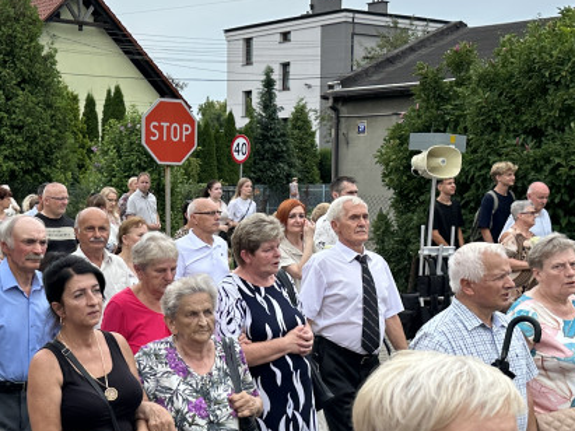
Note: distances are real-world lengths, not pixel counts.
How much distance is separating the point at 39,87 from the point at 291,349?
75.3 ft

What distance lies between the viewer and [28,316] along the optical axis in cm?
475

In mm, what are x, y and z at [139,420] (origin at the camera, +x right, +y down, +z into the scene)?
(-623, 866, 3914)

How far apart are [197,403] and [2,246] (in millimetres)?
1547

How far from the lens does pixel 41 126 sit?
26.2 metres

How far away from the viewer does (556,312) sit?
4691mm

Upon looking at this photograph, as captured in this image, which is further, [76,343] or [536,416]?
[536,416]

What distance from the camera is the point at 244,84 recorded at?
63076mm

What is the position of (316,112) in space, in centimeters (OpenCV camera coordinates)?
(156, -590, 5579)

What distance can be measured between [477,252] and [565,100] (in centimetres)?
1026

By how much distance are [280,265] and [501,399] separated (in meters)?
3.50

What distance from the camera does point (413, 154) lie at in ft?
54.7

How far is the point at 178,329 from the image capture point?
4172 mm

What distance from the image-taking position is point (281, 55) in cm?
6111

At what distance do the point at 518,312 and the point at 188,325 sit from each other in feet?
5.08

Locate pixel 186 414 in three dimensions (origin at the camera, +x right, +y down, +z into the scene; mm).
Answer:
(-436, 867, 4060)

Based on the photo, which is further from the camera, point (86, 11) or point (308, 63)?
point (308, 63)

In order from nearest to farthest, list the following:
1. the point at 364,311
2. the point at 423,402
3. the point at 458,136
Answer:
1. the point at 423,402
2. the point at 364,311
3. the point at 458,136

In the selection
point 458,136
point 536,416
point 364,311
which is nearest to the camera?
point 536,416

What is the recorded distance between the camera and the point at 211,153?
3995 centimetres

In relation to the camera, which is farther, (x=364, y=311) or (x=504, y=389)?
(x=364, y=311)

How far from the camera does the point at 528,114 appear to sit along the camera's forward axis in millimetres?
14663

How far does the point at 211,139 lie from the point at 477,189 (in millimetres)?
25550
